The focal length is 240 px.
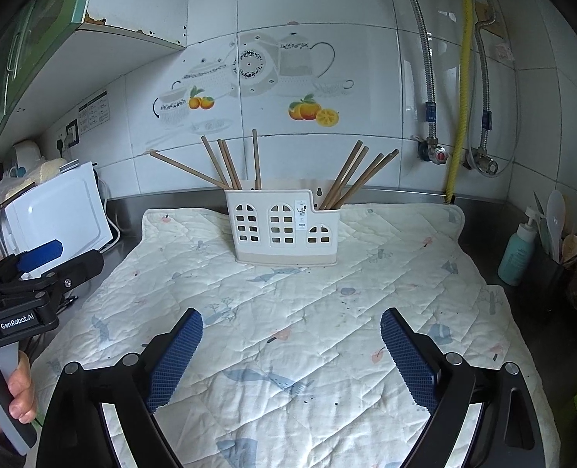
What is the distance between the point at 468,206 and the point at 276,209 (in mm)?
431

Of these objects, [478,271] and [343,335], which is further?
[478,271]

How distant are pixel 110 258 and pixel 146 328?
1.164 ft

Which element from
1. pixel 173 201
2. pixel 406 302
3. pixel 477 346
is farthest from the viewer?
pixel 173 201

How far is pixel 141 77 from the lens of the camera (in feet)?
1.37

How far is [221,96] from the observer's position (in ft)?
1.42

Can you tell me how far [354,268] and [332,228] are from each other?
0.08 m

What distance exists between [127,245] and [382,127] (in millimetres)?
713

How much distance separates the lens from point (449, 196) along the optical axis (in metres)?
0.43

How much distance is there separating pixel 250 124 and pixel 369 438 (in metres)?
0.55

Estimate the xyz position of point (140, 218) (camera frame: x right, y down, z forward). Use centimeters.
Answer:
(-42.5, -5.0, 59.0)

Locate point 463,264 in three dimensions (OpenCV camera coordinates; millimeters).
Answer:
(355, 58, 383)

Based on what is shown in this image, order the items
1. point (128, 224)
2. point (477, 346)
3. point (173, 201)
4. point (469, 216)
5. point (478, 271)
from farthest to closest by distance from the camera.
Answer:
point (128, 224) → point (173, 201) → point (469, 216) → point (478, 271) → point (477, 346)

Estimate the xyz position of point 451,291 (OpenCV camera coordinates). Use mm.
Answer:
(274, 93, 322)

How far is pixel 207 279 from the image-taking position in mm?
399

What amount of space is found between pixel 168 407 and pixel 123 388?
21.3 cm

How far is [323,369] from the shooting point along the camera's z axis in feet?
0.78

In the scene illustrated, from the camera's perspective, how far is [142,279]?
40.1 cm

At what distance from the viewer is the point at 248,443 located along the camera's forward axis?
15.7 cm

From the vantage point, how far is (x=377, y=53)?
347 mm

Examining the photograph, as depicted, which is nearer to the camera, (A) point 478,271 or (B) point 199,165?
(A) point 478,271

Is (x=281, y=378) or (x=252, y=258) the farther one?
(x=252, y=258)

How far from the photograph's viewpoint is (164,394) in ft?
0.21
